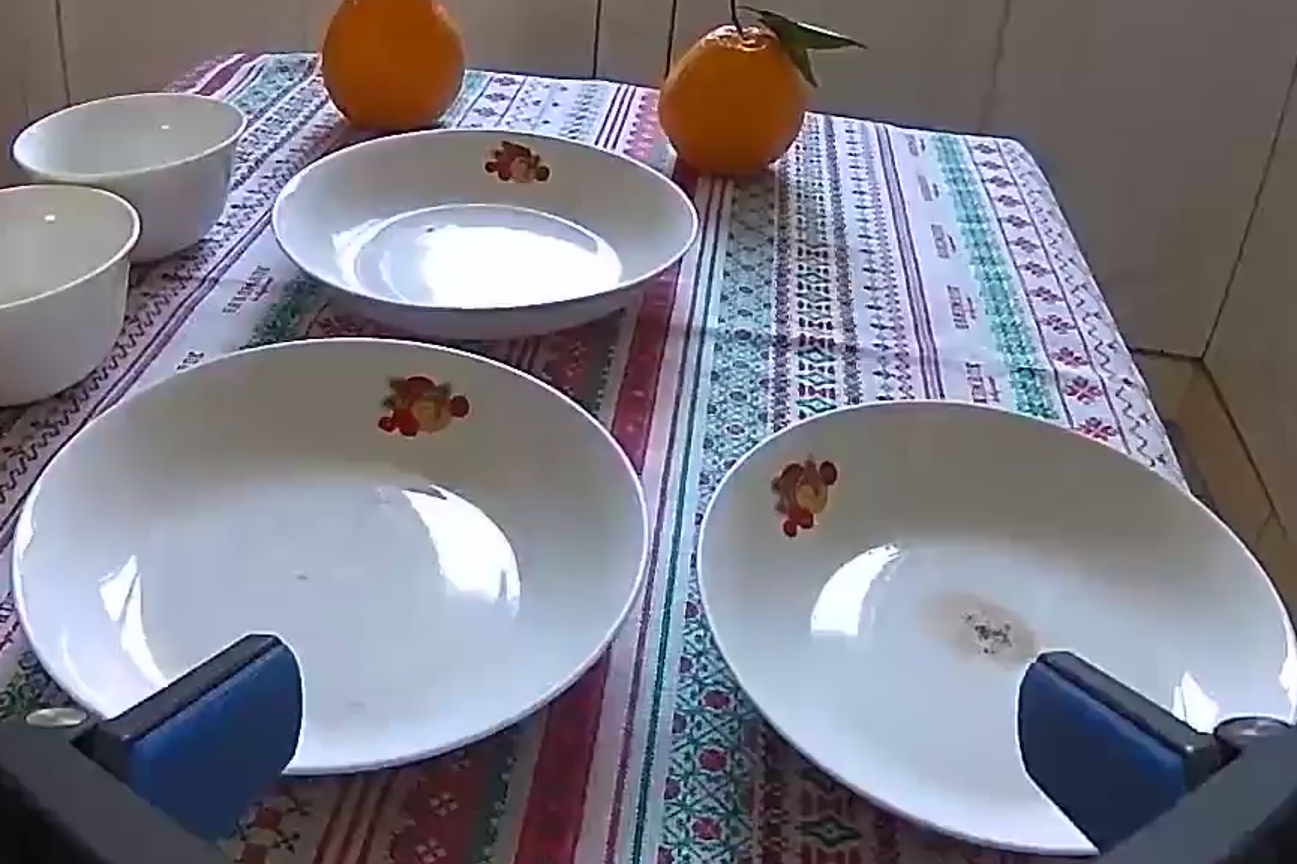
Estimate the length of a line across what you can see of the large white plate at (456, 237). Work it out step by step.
Physical size ≈ 17.9 cm
Edge pixels: (276, 234), (694, 234)
Size in the image = 694 - 276 = 418 px
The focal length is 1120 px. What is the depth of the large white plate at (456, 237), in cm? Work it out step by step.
Distance from the camera = focal length * physical size / size in the image = 1120 * 17.9 / 418 = 48.0 cm
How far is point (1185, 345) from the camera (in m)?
1.402
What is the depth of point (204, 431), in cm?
34.5
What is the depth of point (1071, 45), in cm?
119.9
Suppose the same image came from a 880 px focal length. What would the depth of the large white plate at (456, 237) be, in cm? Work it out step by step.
Distance from the camera = focal length * physical size / size in the image = 880 * 17.9 / 418 = 37.7 cm
